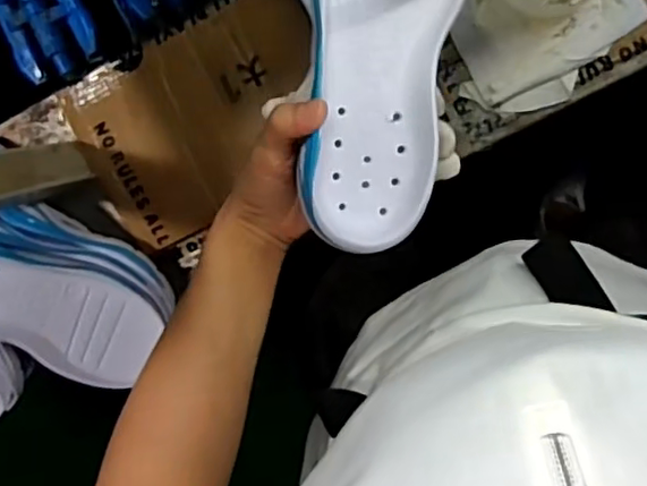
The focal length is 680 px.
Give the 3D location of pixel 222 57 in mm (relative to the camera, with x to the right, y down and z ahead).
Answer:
(-93, -177, 621)

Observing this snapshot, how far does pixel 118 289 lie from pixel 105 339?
4.5cm

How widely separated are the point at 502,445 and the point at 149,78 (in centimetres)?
50.2

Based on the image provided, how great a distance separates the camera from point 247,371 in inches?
17.24

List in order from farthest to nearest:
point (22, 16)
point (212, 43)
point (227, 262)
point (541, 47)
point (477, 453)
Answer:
point (22, 16) → point (212, 43) → point (541, 47) → point (227, 262) → point (477, 453)

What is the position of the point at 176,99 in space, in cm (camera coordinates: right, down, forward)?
(-13.8, -14.0, 64.0)

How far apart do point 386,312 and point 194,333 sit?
0.517 ft

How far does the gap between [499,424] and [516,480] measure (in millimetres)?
21

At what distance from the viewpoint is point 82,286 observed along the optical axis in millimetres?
626

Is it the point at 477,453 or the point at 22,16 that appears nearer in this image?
the point at 477,453

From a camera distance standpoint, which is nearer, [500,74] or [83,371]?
[500,74]

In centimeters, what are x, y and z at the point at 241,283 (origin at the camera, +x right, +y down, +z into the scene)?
(-4.9, 2.2, 42.7)

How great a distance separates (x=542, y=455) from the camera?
0.253 metres

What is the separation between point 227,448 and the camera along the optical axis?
0.433m

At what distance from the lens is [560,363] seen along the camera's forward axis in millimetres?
268

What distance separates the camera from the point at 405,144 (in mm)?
389

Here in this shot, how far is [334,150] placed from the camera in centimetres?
38.7

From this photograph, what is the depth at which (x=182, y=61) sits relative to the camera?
0.628 m

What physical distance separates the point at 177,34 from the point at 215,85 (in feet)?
0.197

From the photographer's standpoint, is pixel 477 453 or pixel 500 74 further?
pixel 500 74

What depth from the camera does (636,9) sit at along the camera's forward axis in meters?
0.540

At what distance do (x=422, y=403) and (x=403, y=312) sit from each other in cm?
22.7

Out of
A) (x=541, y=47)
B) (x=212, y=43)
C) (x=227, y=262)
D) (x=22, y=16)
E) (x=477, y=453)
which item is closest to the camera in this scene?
(x=477, y=453)
